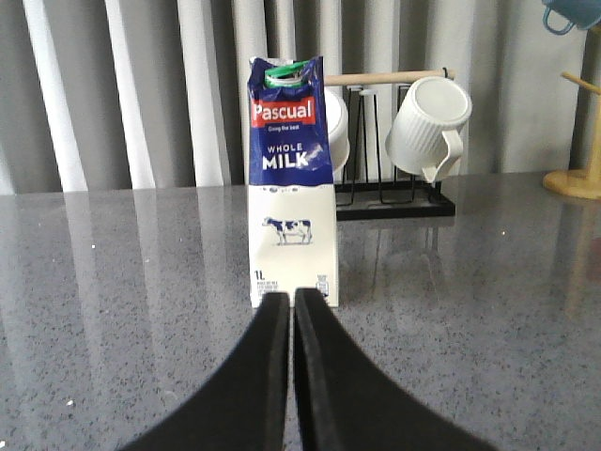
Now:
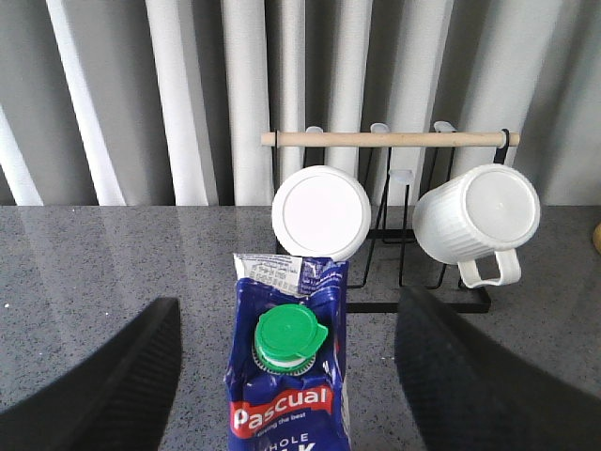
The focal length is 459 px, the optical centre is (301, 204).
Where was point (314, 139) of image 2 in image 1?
hidden
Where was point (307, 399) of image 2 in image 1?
[299, 114]
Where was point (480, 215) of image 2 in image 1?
[427, 105]
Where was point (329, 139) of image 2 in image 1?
hidden
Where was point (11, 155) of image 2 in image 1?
[67, 143]
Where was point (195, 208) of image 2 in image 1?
[213, 188]
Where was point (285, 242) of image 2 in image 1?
hidden
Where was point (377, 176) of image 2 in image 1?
[360, 151]
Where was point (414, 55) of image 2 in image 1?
[377, 45]
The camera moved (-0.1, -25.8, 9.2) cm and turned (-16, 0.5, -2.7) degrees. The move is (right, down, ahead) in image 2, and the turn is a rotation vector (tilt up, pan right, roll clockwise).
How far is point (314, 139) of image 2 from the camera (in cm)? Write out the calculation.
Same point in image 1: hidden, so can't triangulate
Estimated depth ≈ 44.1 cm
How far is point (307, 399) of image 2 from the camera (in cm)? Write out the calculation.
Same point in image 1: (299, 114)
Lens distortion: small
With the camera's turn undone = (299, 114) rotated by (16, -0.5, 2.7) degrees = (302, -31)
Disparity in y = -31 − 399 = -430 px
Pixels from centre = -31 − 204 = -235 px
Depth = (focal length × move down − pixels from centre × move ahead) / disparity = (459 × (-25.8) − (-235) × 9.2) / (-430) = (-11842.2 − (-2162)) / (-430) = -9680.2 / (-430) = 22.5 cm
